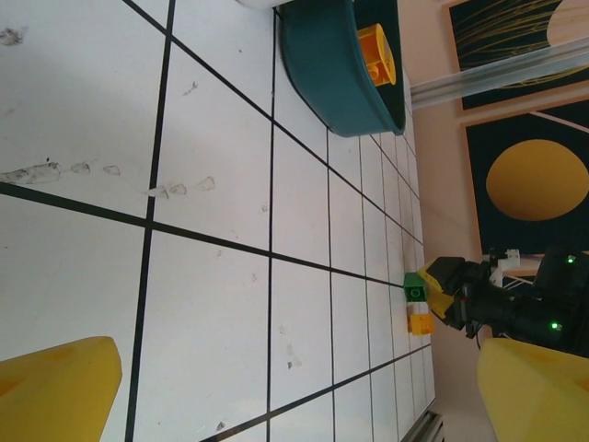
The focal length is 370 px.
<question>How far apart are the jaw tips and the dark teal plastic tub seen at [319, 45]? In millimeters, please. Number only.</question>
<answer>242</answer>
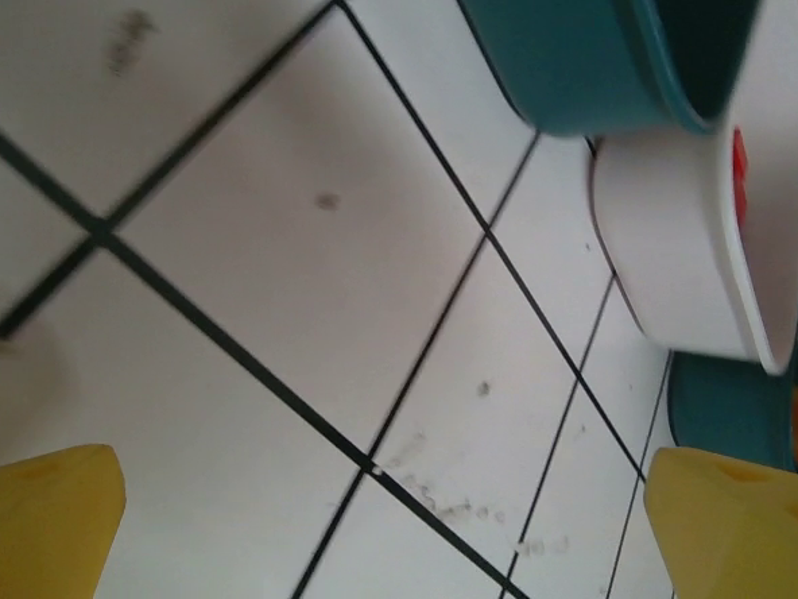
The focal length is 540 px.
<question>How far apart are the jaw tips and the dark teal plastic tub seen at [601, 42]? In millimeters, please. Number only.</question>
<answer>153</answer>
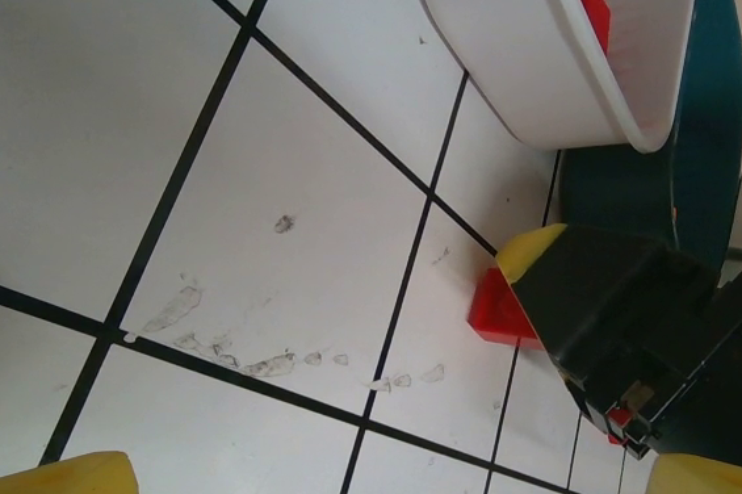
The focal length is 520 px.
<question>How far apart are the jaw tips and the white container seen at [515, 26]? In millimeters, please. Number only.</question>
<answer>180</answer>
